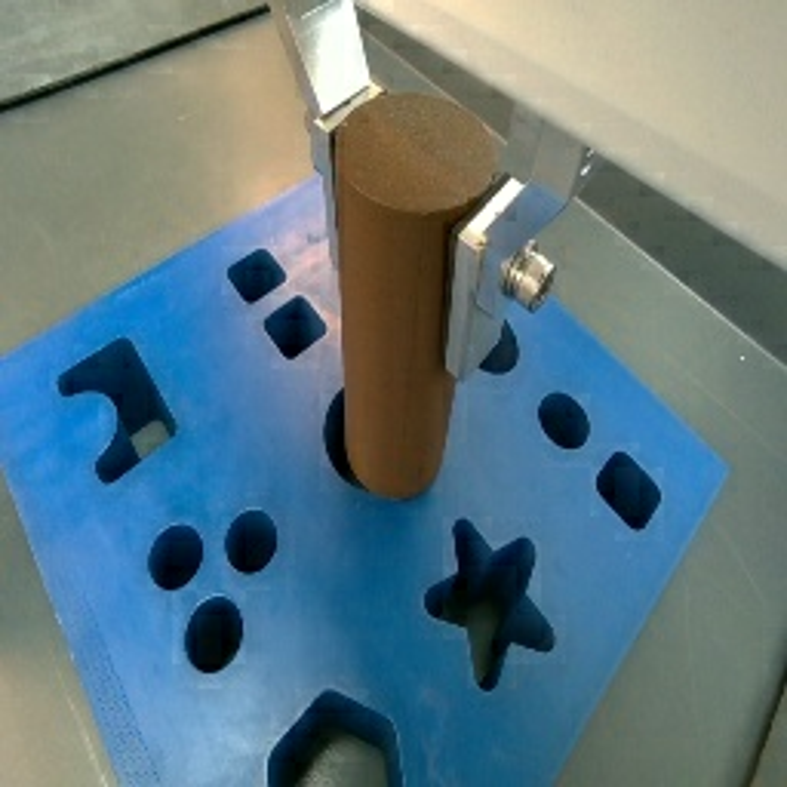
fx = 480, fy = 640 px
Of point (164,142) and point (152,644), point (164,142) is lower.
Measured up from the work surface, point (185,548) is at 0.04 m.
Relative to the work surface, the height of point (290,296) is 0.05 m.
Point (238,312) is 0.05 m above the work surface.
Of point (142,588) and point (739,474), point (739,474) is lower.
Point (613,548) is 0.05 m above the work surface.
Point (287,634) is 0.05 m above the work surface.
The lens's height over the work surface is 0.22 m.
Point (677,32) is 0.19 m above the work surface.
